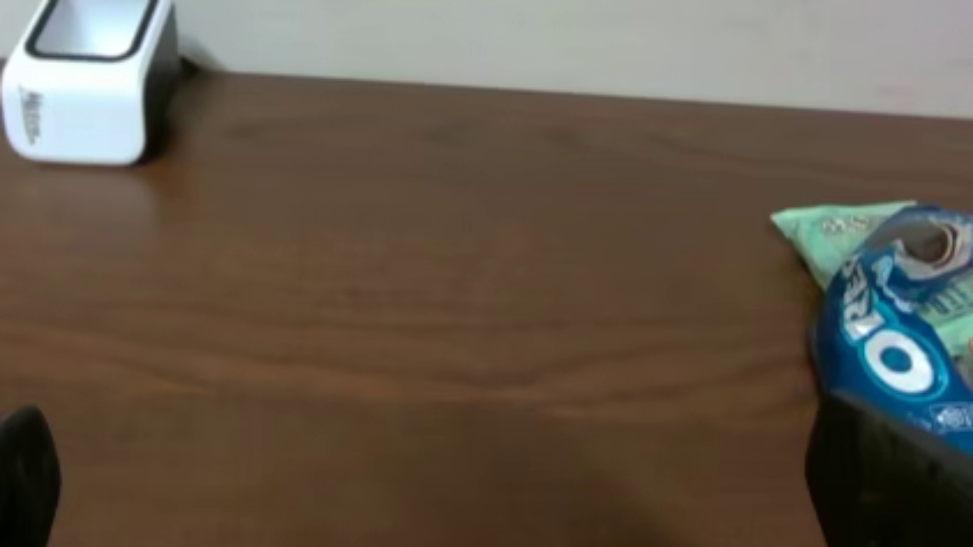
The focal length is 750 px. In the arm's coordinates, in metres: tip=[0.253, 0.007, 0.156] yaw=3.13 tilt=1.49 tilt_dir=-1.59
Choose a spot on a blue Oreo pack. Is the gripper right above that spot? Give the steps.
Blue Oreo pack: at (881, 361)
Spot straight below the gripper: below the picture
Error right in the picture ≈ 0.199 m
Error up in the picture ≈ 0.172 m
Picture right, in the arm's axes = (cos(yaw), sin(yaw)) = (cos(3.13), sin(3.13)) = (-1.000, 0.012)
Picture up, in the arm's axes = (-sin(yaw), cos(yaw)) = (-0.012, -1.000)
Move = error right × picture right + error up × picture up = 0.199 × (-1.000, 0.012) + 0.172 × (-0.012, -1.000) = (-0.201, -0.170) m
New position = tip + move = (0.253, 0.007) + (-0.201, -0.170) = (0.052, -0.163) m
Length of the move = √((-0.201)² + (-0.170)²) = 0.263 m
Lined up (within 0.02 m)? 0.263 ≥ 0.02, so no
